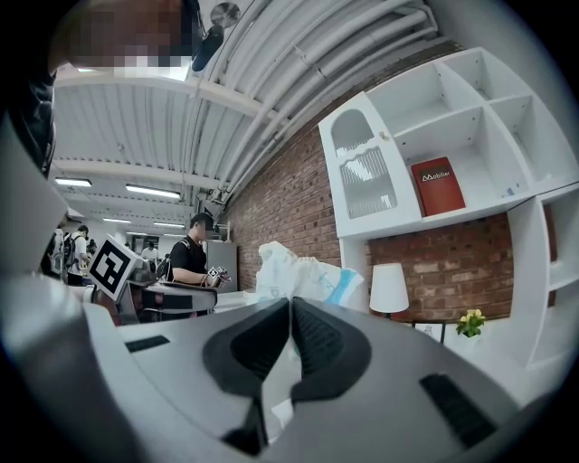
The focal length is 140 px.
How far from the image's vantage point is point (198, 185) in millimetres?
2607

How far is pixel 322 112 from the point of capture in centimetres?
110.0

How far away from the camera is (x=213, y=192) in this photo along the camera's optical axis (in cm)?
282.3

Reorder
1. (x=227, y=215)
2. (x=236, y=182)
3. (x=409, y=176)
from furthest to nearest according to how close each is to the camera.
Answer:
1. (x=227, y=215)
2. (x=236, y=182)
3. (x=409, y=176)

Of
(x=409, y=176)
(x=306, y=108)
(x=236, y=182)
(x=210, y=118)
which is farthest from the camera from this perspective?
(x=236, y=182)

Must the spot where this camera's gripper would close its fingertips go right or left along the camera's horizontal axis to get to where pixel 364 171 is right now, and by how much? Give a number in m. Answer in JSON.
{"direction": "right", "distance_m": 0.288}

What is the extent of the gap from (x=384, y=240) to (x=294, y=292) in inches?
29.31

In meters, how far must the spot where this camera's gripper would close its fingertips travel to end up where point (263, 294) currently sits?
0.03

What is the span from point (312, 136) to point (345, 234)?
1156 mm

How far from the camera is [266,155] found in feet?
5.92

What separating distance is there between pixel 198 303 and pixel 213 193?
3208mm

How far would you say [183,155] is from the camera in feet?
6.29

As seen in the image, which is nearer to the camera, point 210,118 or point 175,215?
point 210,118

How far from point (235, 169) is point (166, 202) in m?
3.25

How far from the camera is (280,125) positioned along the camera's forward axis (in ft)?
4.61

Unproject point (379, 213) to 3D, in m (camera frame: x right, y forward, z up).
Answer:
(0.300, 0.416, 0.056)

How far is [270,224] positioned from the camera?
1.60 metres

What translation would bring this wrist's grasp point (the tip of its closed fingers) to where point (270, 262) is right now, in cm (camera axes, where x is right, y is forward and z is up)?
(-1.3, 2.4, 2.1)

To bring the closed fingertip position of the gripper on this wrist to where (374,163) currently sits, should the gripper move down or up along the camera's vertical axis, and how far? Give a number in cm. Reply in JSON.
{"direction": "up", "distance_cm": 30.2}

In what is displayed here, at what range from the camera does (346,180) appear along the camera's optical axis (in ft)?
1.71

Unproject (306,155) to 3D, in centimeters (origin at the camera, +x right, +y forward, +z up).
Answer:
(14.9, 122.7, 72.0)

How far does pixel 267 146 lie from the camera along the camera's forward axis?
5.060ft

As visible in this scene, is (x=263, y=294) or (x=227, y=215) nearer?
(x=263, y=294)

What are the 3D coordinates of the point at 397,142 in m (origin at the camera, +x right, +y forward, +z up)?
(0.413, 0.396, 0.341)

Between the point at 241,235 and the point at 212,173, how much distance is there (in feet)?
5.04

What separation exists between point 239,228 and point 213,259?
0.75m

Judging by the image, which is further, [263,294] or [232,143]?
[232,143]
